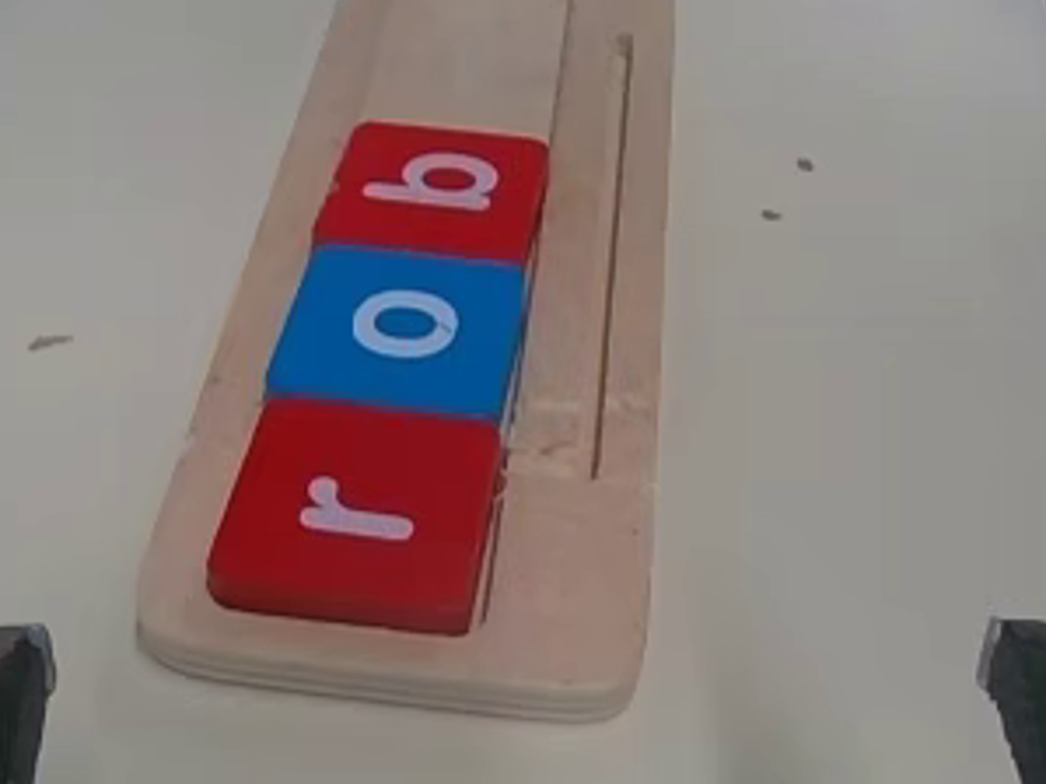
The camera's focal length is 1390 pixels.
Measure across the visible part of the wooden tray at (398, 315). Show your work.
True size ≈ 6.1 cm
Edges: (236, 300), (658, 340)
Size in the image = sqrt((658 - 236)^2 + (340 - 300)^2) = 424 px
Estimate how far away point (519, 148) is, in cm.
21.6
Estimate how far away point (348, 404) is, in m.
0.180
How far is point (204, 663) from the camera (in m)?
0.164
